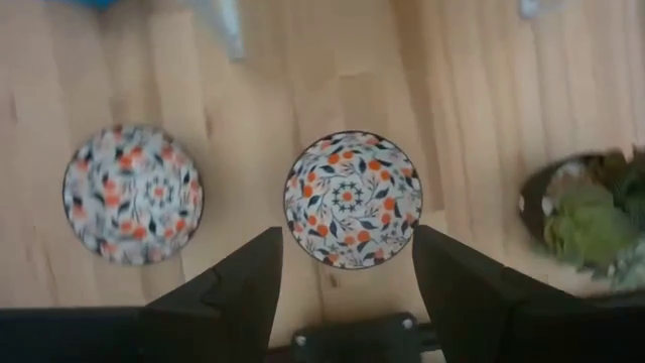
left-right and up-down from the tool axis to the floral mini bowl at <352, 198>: Right by 2 cm / down by 7 cm.
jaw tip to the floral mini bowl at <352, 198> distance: 22 cm.
